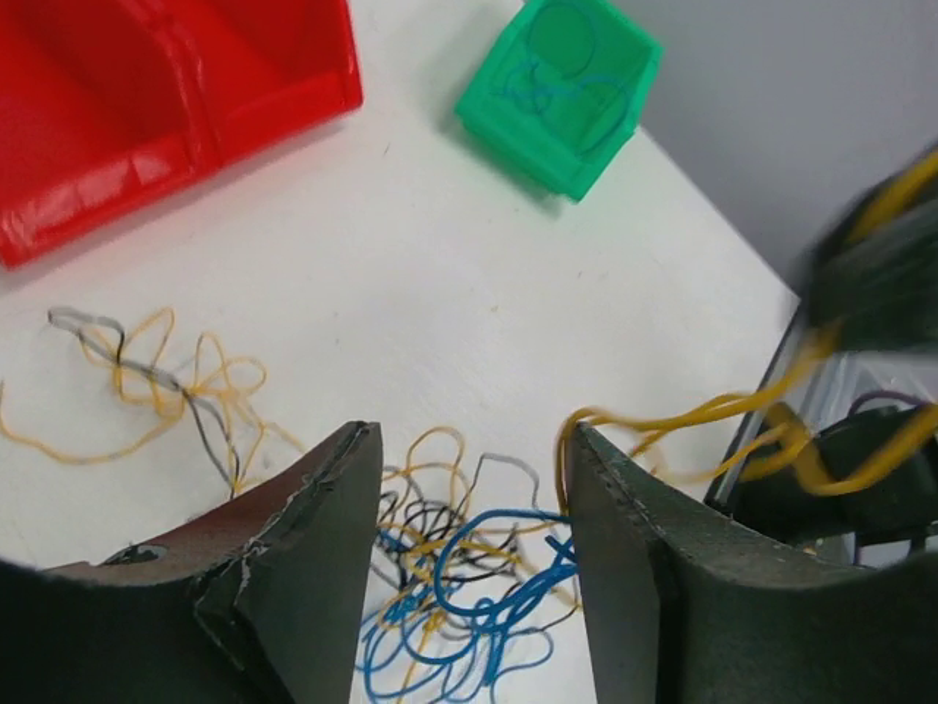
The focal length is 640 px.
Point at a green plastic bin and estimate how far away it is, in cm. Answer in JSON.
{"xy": [553, 99], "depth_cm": 56.1}
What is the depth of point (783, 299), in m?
0.618
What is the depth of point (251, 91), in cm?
41.4
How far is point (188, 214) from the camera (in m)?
0.362
